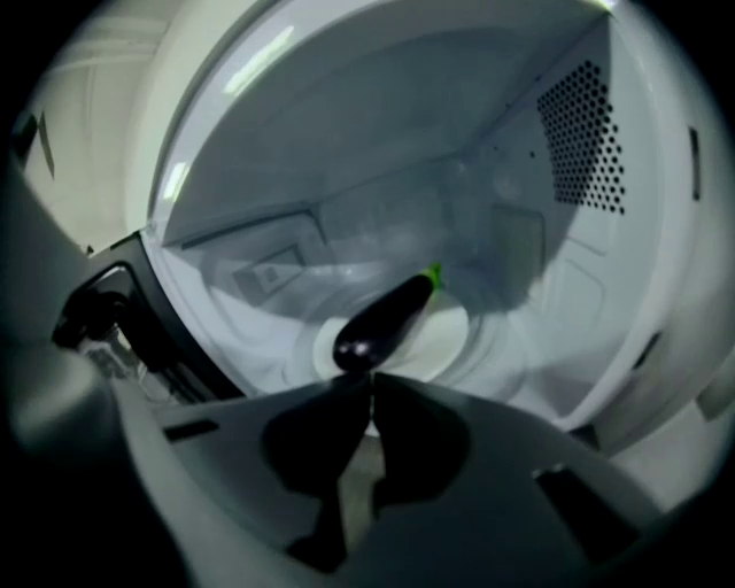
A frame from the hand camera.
The distance between the lens and the microwave near <343, 138> is 5.2 in.
From the look of it, the point at <292, 361> is 7.2 in from the camera.
The camera is separated from the point at <262, 296> by 8.6 in.
The depth of the point at <465, 254> is 10.3 in.
Measured from the camera, the farther of the point at <233, 347> and the point at <449, 238> is the point at <449, 238>.
The point at <219, 238> lies at roughly 6.0 in from the camera.
